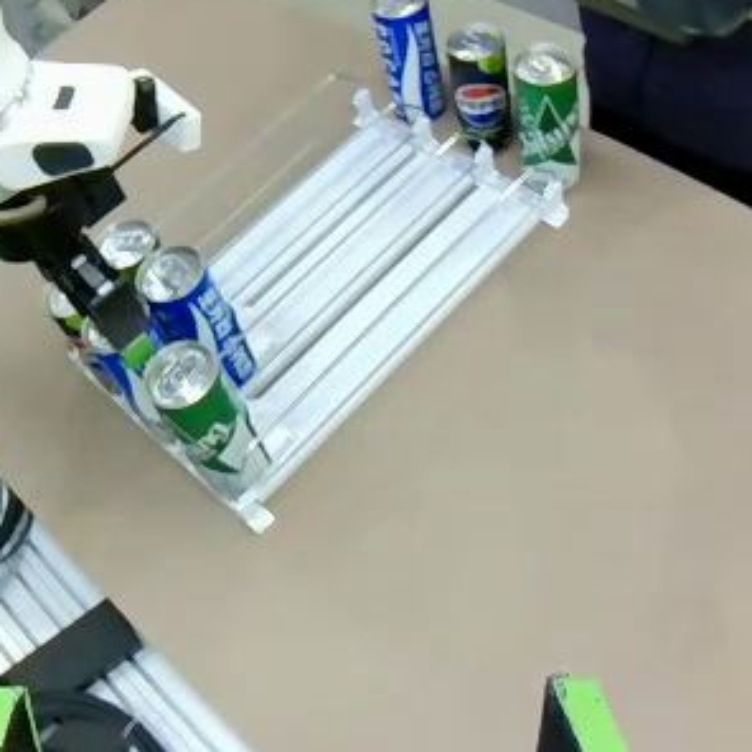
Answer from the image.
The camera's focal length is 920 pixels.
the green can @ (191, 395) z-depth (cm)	59
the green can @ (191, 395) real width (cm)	5
